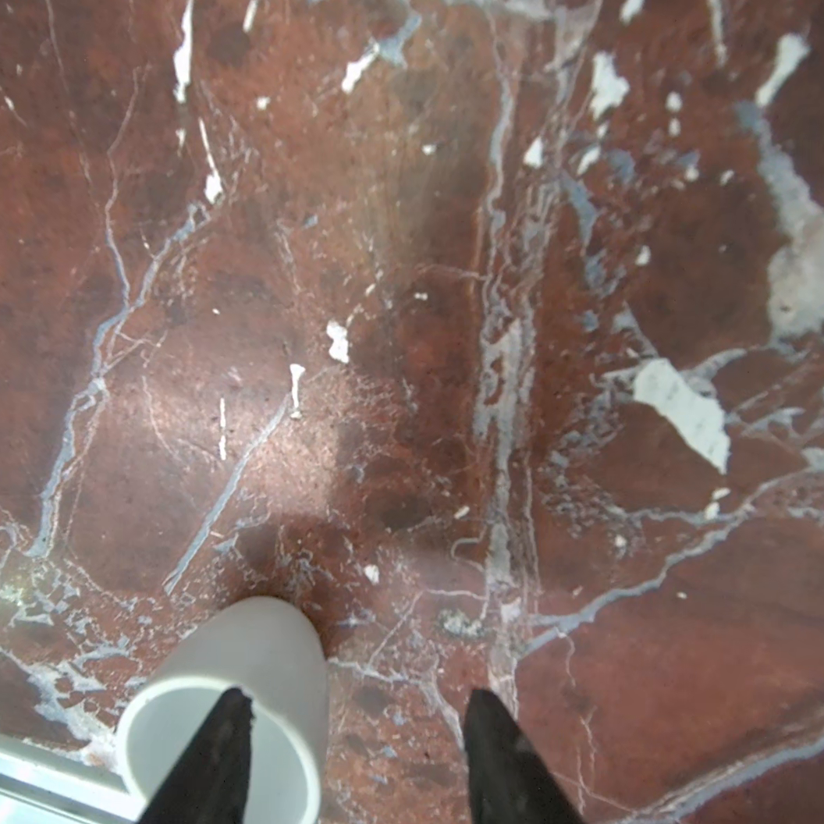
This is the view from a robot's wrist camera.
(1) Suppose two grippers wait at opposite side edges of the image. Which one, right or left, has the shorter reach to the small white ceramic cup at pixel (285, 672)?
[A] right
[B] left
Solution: [B] left
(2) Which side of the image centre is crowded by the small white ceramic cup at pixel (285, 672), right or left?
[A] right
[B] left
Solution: [B] left
